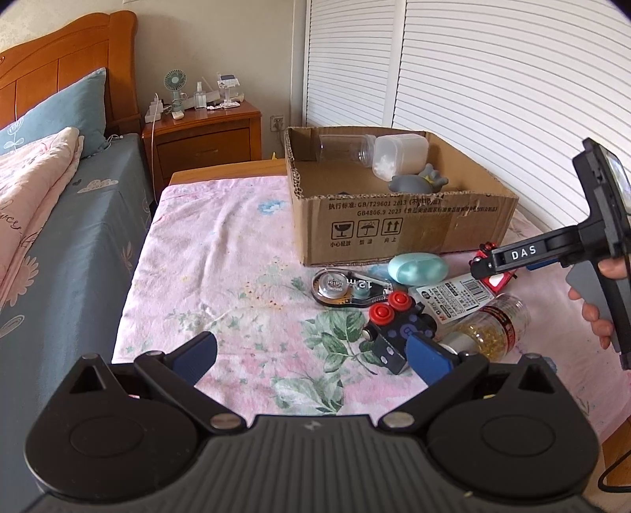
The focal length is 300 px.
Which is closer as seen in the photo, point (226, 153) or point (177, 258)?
point (177, 258)

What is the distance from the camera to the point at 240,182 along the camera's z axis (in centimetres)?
41.7

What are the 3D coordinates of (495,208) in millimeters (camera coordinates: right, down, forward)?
(199, -61, 270)

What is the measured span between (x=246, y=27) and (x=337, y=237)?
1.416 metres

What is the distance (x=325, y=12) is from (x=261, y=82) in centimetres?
50.2

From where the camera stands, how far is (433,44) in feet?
1.802

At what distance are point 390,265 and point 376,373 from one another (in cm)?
10.5

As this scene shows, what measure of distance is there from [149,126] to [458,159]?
1094mm

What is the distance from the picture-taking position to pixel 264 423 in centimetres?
5.9

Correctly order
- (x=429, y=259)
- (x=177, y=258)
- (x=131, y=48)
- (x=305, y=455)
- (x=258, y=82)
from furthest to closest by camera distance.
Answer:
(x=258, y=82) → (x=131, y=48) → (x=177, y=258) → (x=429, y=259) → (x=305, y=455)

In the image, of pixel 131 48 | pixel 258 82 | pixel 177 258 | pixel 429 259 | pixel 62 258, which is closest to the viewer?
pixel 429 259

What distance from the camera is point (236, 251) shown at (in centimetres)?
30.6

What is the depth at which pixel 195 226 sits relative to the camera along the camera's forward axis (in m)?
0.339

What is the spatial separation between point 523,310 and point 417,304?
96mm

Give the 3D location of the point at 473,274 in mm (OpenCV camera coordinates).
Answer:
(163, 9, 266)

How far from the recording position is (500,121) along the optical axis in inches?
18.93

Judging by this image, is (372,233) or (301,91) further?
(301,91)

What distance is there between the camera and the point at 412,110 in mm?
718

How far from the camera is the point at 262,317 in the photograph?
0.794 feet

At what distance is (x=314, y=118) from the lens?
135.9 cm

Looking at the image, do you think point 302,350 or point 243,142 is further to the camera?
point 243,142

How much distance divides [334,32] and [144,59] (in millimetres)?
863

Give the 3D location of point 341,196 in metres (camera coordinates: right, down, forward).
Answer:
(0.024, -0.057, 0.239)
